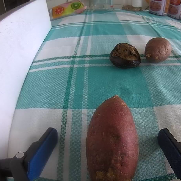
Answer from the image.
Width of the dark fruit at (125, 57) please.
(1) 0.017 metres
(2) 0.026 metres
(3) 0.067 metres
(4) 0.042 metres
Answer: (4)
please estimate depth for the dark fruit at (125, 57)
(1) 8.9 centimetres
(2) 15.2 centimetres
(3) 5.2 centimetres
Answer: (2)
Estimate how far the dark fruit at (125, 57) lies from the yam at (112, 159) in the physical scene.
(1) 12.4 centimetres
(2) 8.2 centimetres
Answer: (1)
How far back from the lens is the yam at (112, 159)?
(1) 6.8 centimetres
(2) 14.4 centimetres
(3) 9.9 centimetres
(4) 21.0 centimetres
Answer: (1)
